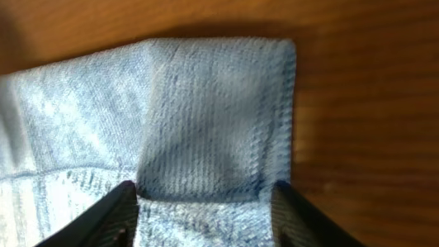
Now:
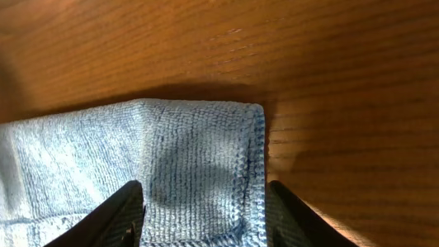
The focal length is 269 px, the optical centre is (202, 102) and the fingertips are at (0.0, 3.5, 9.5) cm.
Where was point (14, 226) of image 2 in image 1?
[20, 179]
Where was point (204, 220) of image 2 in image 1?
[219, 171]
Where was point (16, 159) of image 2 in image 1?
[19, 110]
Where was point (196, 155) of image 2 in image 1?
[215, 98]
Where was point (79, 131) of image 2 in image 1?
[84, 77]
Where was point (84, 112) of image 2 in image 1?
[89, 57]
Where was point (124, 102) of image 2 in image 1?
[133, 44]
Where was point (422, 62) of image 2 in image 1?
out of view
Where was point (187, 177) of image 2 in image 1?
[202, 123]
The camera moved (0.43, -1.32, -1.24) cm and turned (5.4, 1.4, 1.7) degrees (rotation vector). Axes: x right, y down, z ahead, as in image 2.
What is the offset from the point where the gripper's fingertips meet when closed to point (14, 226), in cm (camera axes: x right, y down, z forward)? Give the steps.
In image 1: (20, 179)
Lens distortion: small, but the parallax is too slight for a reliable depth
Depth ≈ 19.2 cm
Right of the camera ≈ -13.6 cm
Down from the camera ≈ 9.0 cm
From the fingertips = (right, down, depth) - fingertips = (-13.6, 9.0, 19.2) - (0.0, 3.5, 9.5) = (-13.6, 5.5, 9.7) cm
Would the fingertips close on that exact spot? no
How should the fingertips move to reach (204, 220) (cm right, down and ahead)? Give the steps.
In image 1: (219, 171)
Lens distortion: small
Corrected for the turn = (219, 171) rotated by (-5.4, -1.4, -1.7) degrees = (215, 198)
Disparity in y = 198 - 220 = -22 px
Pixels from centre = 198 - 102 = 96 px
Depth = (focal length * move down - pixels from centre * move ahead) / disparity = (269 * (-1.32) - 96 * (-1.24)) / (-22) = (-355.08 - (-119.04)) / (-22) = -236.04 / (-22) = 10.7 cm
Right of the camera = (x - centre x) * depth / focal length = (204 - 202) * 10.7 / 269 = 0.1 cm
Down from the camera = (y - centre y) * depth / focal length = (220 - 102) * 10.7 / 269 = 4.7 cm
From the fingertips = (right, down, depth) - fingertips = (0.1, 4.7, 10.7) - (0.0, 3.5, 9.5) = (0.1, 1.2, 1.2) cm
Would the fingertips close on that exact spot? maybe
